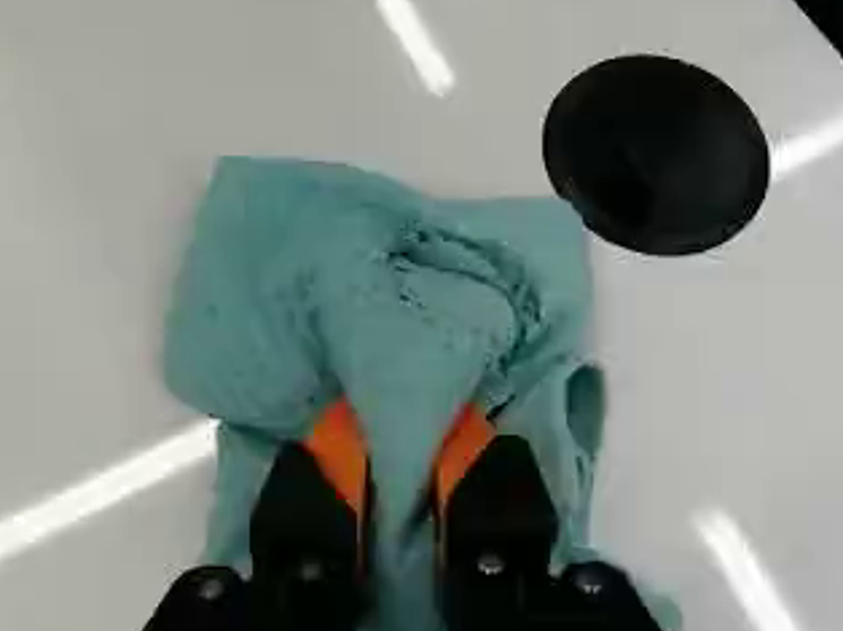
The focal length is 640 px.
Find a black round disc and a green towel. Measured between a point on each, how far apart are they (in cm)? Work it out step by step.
Black round disc: pixel (656, 151), depth ≈ 25.6 cm
Green towel: pixel (334, 283), depth ≈ 18.9 cm
Gap in the image plane ≈ 13.3 cm
Depth gap = 25.6 − 18.9 = 6.7 cm
Distance = √(gap in the image plane² + depth gap²) = √(13.3² + 6.7²) = 14.9 cm
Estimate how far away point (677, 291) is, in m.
0.240
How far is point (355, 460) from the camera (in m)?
0.141
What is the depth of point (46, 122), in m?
0.258
